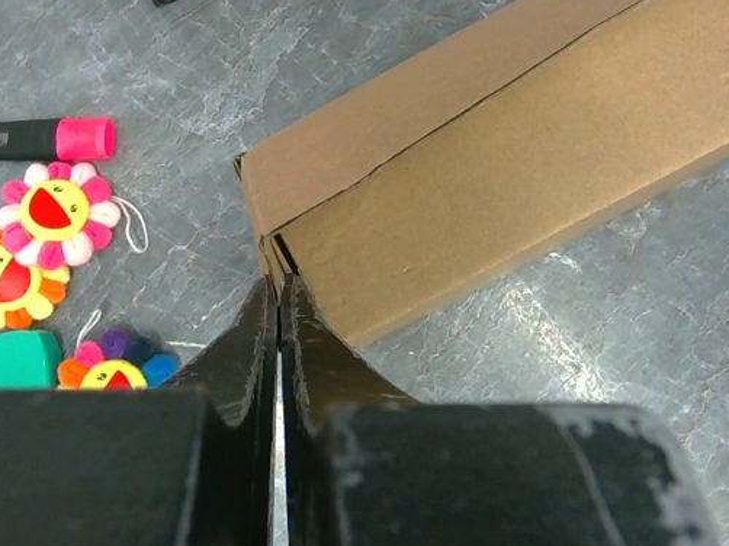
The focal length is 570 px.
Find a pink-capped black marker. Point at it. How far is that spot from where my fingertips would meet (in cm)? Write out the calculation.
Where the fingertips would meet: at (282, 291), depth ≈ 14.9 cm
Pink-capped black marker: at (45, 138), depth ≈ 35.5 cm
Ahead = object depth - fingertip depth = 35.5 - 14.9 = 20.6 cm
Right of the fingertips ≈ -15.0 cm
Down from the fingertips ≈ -6.9 cm
Total distance = √(ahead² + right² + down²) = √(20.6² + (-15.0)² + (-6.9)²) = 26.4 cm
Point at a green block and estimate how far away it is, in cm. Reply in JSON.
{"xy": [21, 359], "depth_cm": 32.8}
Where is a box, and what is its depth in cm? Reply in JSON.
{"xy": [549, 116], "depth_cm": 16.3}
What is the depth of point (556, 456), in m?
0.032
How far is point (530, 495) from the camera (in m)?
0.031
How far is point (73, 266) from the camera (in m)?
0.355
